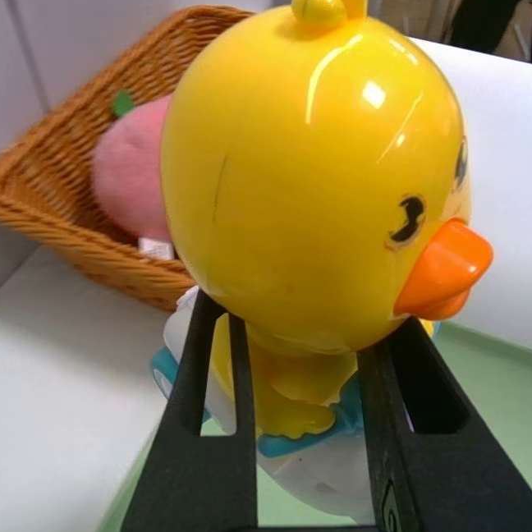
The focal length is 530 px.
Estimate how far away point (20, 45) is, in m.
0.34
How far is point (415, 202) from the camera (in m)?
0.09
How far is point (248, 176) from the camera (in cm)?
9.3
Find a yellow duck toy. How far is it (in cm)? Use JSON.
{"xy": [328, 244], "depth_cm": 9.4}
